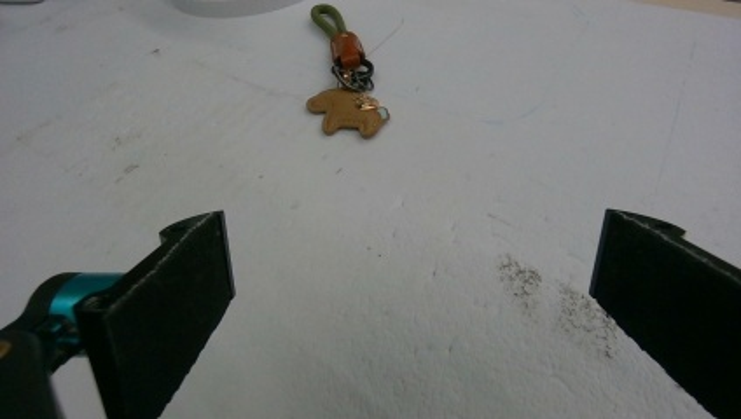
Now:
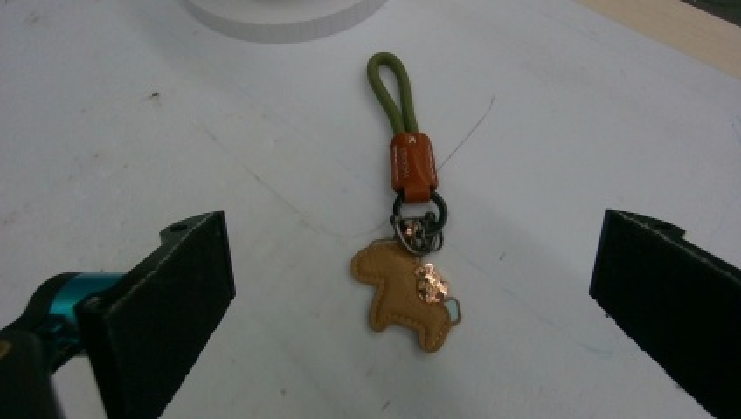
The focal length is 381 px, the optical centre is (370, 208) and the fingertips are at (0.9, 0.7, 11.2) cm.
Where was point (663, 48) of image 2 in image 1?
out of view
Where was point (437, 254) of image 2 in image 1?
[370, 91]
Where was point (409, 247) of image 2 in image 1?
[347, 83]
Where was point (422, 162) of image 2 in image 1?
[352, 44]
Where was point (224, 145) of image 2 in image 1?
[209, 67]
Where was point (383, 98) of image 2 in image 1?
[323, 25]
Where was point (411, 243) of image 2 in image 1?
[349, 82]
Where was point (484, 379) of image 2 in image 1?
[411, 147]
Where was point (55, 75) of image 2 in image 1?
[79, 51]
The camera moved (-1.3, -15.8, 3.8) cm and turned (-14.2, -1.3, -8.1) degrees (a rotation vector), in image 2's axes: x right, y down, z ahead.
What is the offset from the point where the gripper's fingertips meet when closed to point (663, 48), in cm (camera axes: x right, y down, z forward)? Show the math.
Same point in image 1: out of view, so can't triangulate
Depth ≈ 24.4 cm
Right of the camera ≈ 19.0 cm
Down from the camera ≈ -10.4 cm
Offset = (right, down, depth) - fingertips = (19.0, -10.4, 24.4) - (0.9, 0.7, 11.2) = (18.1, -11.1, 13.2) cm
Would the fingertips close on that exact spot? no
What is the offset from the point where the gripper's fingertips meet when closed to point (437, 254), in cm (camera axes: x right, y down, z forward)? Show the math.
Same point in image 1: (370, 91)
Lens distortion: small
Corrected for the turn = (370, 91) rotated by (14.2, 1.3, 8.1) degrees = (405, -21)
Shift in y = -21 - 254 = -275 px
Pixels from centre = -21 - 208 = -229 px
Depth = (focal length · move down - pixels from centre · move ahead) / shift = (381 · (-15.8) - (-229) · 3.8) / (-275) = (-6019.8 - (-870.2)) / (-275) = -5149.6 / (-275) = 18.7 cm
Right of the camera = (x - centre x) · depth / focal length = (437 - 370) · 18.7 / 381 = 3.3 cm
Down from the camera = (y - centre y) · depth / focal length = (254 - 208) · 18.7 / 381 = 2.3 cm
Offset = (right, down, depth) - fingertips = (3.3, 2.3, 18.7) - (0.9, 0.7, 11.2) = (2.4, 1.6, 7.5) cm
Would the fingertips close on that exact spot? no
